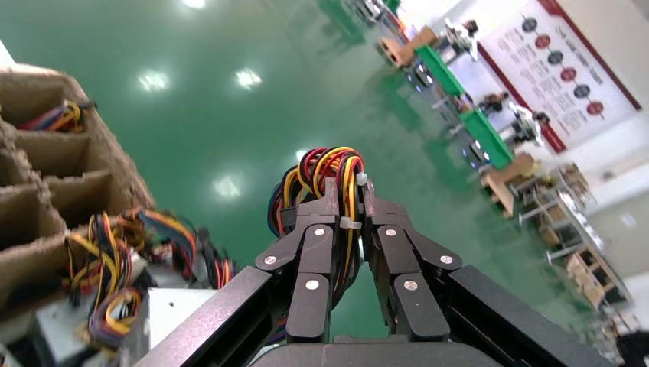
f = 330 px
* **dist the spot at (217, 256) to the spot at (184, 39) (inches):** 37.9
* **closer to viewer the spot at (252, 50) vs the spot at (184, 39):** spot at (184, 39)
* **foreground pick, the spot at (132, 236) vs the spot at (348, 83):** spot at (132, 236)
